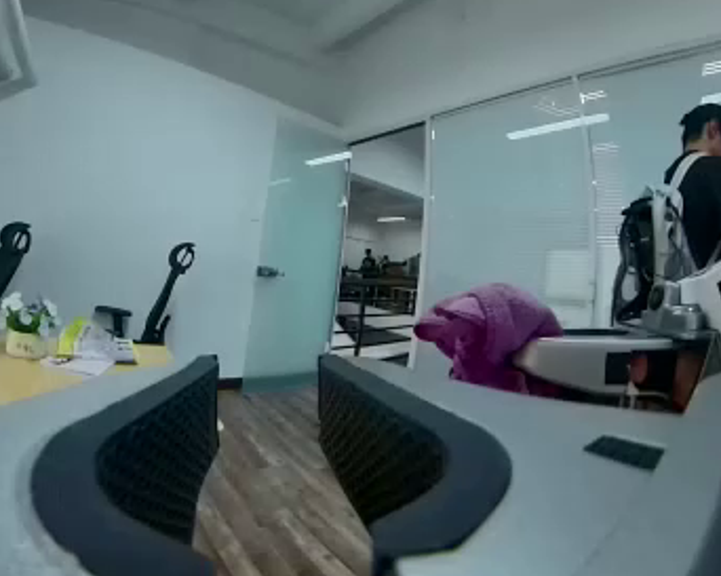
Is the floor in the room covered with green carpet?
No, the floor has a brown wood-look surface.

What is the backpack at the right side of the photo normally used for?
It is used for carrying belongings on a person's back.

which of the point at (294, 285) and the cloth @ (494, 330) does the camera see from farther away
point at (294, 285)

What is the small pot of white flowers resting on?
A yellow wooden table

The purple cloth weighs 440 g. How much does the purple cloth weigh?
440 g

